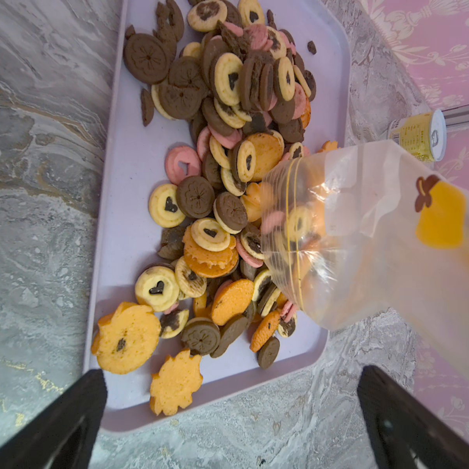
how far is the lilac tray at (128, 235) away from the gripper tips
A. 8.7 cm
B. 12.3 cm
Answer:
B
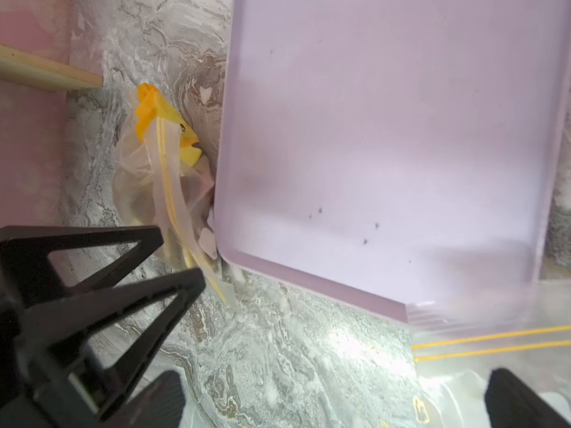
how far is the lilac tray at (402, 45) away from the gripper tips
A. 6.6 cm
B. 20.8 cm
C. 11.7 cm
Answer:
B
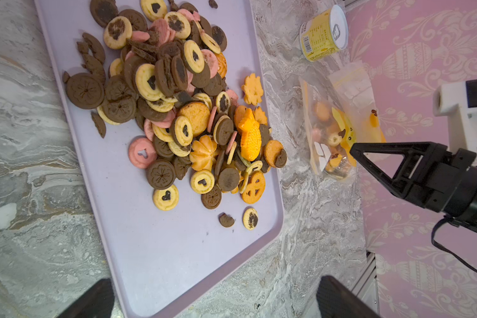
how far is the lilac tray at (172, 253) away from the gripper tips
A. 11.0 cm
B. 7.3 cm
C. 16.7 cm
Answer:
C
